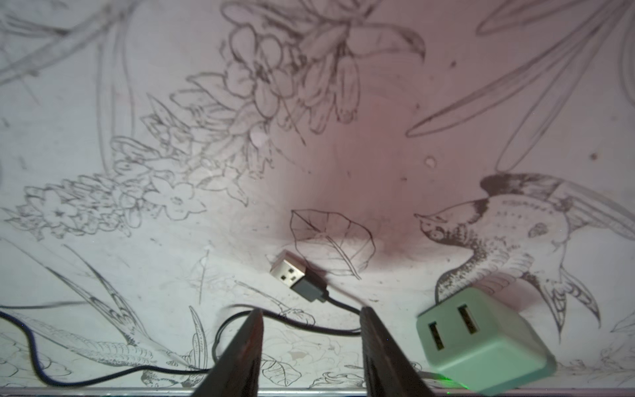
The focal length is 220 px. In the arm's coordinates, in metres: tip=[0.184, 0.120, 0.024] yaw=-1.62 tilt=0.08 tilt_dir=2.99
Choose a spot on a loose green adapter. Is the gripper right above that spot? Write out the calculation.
Loose green adapter: pixel (480, 339)
Going straight down, the gripper lands at: (313, 291)
Offset right in the image ~ 0.075 m
Offset up in the image ~ -0.010 m
Image right, in the arm's axes = (cos(yaw), sin(yaw)) = (cos(-1.62), sin(-1.62)) = (-0.049, -0.999)
Image up, in the arm's axes = (-sin(yaw), cos(yaw)) = (0.999, -0.049)
Move = offset right * image right + offset up * image up = 0.075 * (-0.049, -0.999) + (-0.010) * (0.999, -0.049) = (-0.014, -0.074) m
New position = tip + move = (0.184, 0.120) + (-0.014, -0.074) = (0.170, 0.046) m
Distance to move = sqrt((-0.014)**2 + (-0.074)**2) = 0.075 m
Lined up (within 0.02 m)? 0.075 >= 0.02, so no
